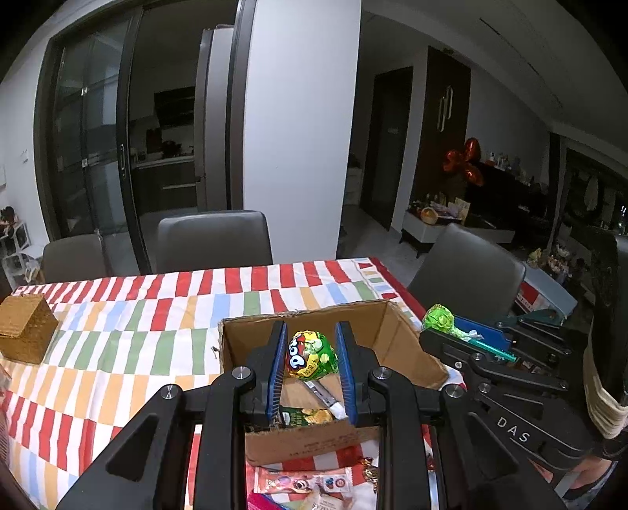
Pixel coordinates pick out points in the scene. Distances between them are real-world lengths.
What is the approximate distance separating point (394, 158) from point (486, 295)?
249.5 cm

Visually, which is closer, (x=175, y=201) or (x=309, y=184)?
(x=309, y=184)

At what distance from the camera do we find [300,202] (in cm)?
138.6

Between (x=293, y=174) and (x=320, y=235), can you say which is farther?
(x=320, y=235)

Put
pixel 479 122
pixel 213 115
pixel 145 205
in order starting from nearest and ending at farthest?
pixel 213 115 → pixel 479 122 → pixel 145 205

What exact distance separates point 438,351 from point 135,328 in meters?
0.541

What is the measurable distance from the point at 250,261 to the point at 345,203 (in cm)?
313.4

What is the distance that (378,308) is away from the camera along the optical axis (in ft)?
1.083

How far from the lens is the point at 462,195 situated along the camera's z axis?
2.347 metres

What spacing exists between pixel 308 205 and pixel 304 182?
146mm

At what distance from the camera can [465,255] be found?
716mm

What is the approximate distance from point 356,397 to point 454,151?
2.797m

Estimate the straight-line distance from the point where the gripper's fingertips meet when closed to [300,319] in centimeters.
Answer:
17.2

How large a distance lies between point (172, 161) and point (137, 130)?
88.7cm

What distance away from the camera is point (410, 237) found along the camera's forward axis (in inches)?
100.99

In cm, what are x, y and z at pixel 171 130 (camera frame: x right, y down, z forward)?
(-197.1, -192.4, 258.3)

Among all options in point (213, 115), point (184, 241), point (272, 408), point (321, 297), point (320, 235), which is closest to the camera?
point (272, 408)

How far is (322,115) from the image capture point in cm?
112.9

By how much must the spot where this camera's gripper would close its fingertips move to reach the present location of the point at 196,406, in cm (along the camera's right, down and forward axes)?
(-3.9, 1.3, -6.5)

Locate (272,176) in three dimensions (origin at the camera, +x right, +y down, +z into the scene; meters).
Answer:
(-0.216, -0.499, 1.261)

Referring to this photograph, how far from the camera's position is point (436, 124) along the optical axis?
194.5cm

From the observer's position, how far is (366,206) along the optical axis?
11.533 ft

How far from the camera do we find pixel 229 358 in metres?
0.269

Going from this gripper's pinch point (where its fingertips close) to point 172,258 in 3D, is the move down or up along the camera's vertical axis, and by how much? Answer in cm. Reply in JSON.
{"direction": "up", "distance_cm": 6.1}

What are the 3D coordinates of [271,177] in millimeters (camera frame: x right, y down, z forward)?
(-222, -493, 1263)

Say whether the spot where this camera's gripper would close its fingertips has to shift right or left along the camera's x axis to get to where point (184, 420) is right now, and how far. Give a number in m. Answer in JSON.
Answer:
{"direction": "left", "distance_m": 0.043}

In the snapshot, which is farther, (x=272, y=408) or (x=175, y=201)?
(x=175, y=201)
